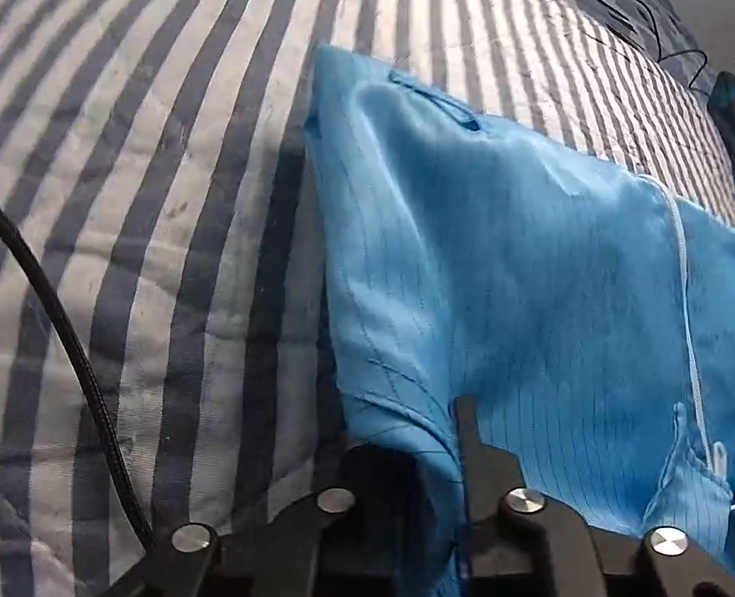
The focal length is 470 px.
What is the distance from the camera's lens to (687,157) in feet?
1.104

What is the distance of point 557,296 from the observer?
135 millimetres

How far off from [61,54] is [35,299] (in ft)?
0.323

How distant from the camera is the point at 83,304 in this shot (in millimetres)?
110

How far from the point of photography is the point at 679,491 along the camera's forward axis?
0.142 metres

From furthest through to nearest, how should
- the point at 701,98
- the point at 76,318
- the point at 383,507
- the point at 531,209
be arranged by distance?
the point at 701,98 > the point at 531,209 > the point at 76,318 > the point at 383,507

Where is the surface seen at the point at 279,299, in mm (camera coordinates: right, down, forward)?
(-26, 0, 137)

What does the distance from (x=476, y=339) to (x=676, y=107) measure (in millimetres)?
441

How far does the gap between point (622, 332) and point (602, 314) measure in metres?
0.012

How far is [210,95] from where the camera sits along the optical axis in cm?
15.1

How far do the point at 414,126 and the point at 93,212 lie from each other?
0.319 ft

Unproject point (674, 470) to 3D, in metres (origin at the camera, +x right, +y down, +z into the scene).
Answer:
(0.118, 0.069, 0.145)

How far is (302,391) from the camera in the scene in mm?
130

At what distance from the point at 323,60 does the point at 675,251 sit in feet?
0.510

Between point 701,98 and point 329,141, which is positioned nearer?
point 329,141

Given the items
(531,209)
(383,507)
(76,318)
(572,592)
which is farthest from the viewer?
(531,209)

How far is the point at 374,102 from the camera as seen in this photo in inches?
5.05

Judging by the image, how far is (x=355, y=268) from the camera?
0.102 metres

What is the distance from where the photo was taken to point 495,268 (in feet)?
0.420

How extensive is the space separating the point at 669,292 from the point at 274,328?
14.8 centimetres

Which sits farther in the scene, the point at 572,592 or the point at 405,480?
the point at 405,480

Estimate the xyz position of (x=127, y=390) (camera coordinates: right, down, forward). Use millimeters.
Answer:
(-63, 24, 109)
